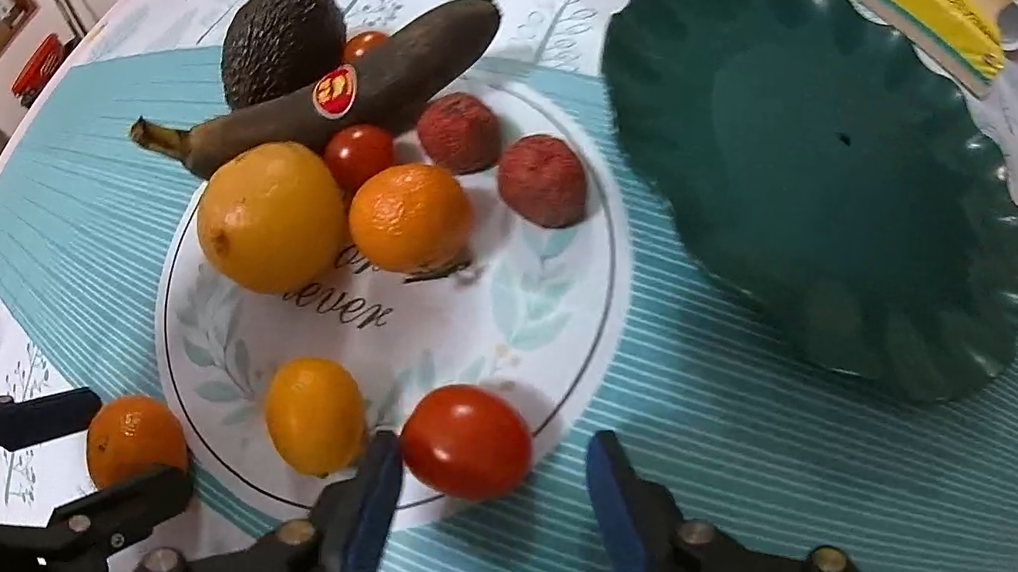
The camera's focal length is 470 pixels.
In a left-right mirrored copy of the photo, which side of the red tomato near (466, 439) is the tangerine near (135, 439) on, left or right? Right.
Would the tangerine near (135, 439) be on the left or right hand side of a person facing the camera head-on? Right.
